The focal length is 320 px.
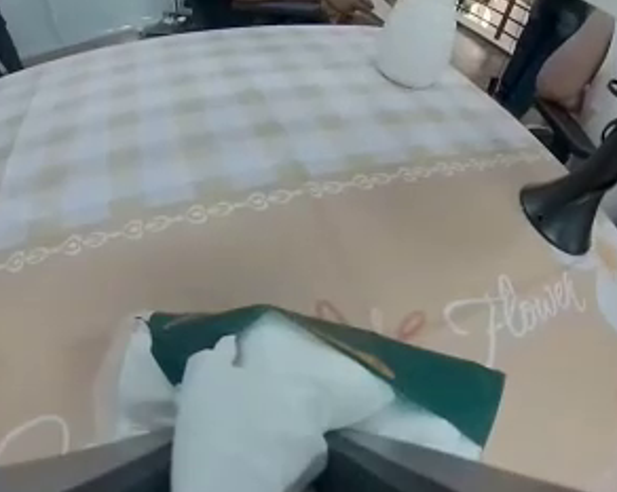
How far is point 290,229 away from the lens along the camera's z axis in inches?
10.10

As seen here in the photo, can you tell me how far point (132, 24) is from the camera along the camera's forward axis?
2.525 meters

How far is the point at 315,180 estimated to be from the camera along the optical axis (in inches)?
11.63

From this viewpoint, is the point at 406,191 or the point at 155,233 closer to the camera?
the point at 155,233

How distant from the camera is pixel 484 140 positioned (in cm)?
39.6

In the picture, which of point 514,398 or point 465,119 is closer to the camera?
point 514,398

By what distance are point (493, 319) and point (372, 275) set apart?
4.14 inches

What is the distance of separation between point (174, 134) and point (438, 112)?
0.338m

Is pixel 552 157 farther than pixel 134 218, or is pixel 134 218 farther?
pixel 552 157

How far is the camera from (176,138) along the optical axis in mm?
307

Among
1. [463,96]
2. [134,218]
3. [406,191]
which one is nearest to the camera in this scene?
[134,218]

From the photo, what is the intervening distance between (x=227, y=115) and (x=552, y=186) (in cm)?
36.3

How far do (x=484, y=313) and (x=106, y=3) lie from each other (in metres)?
3.678

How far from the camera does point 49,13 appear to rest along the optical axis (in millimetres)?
2076

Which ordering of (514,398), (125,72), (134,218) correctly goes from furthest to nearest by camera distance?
(125,72) → (134,218) → (514,398)

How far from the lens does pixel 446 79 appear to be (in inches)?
19.47

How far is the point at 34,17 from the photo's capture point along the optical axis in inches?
79.67

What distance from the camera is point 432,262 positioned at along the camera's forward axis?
0.851 feet

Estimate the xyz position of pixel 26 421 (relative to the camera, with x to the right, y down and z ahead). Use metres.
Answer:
(-0.174, 0.107, 0.136)

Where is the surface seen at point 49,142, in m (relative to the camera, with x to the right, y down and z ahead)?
(-0.283, -0.123, 0.285)

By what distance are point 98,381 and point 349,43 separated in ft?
1.992

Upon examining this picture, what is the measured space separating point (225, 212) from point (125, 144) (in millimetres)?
146

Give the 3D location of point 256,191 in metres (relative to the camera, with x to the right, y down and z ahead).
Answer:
(-0.045, -0.049, 0.276)
